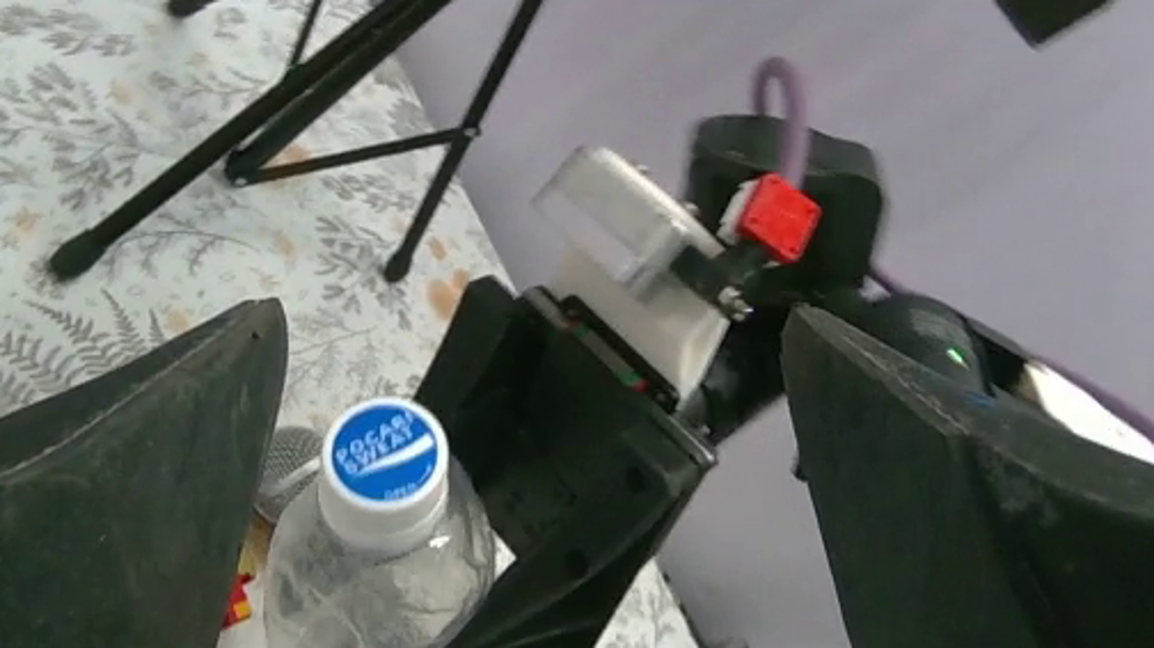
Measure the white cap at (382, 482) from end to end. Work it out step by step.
Physical size ~ 3.6 cm
Edges: (382, 399), (382, 550)
Apparent size = 550 - 399 = 151 px
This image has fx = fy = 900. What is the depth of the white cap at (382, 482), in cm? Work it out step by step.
Depth = focal length * physical size / apparent size = 900 * 3.6 / 151 = 21.5 cm
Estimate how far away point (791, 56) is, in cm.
74.5
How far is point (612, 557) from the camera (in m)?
0.246
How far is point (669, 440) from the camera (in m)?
0.245
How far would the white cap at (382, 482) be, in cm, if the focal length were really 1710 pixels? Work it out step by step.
Depth = focal length * physical size / apparent size = 1710 * 3.6 / 151 = 40.8 cm
